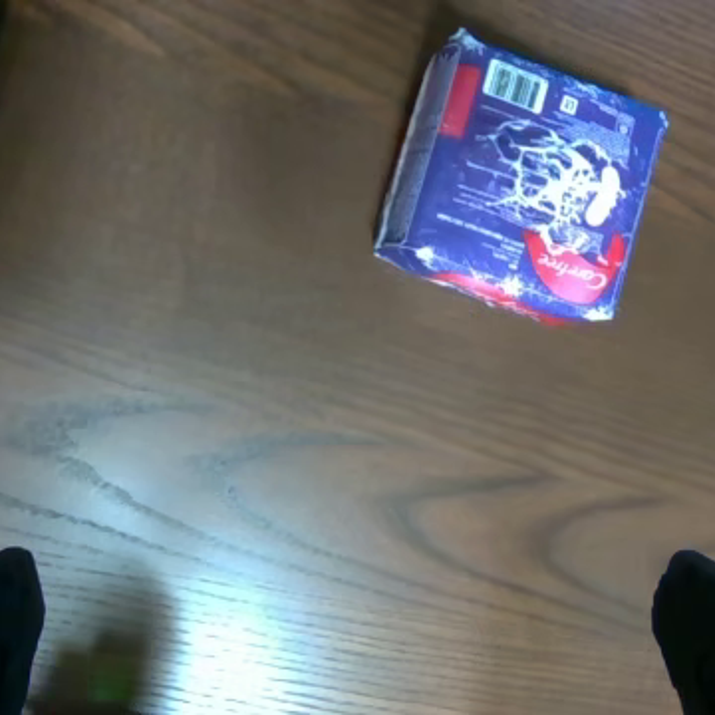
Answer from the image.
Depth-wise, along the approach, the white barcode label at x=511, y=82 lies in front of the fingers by 29 cm.
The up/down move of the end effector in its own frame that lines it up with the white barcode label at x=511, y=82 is 5 cm up.
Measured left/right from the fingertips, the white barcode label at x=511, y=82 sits 8 cm to the right.
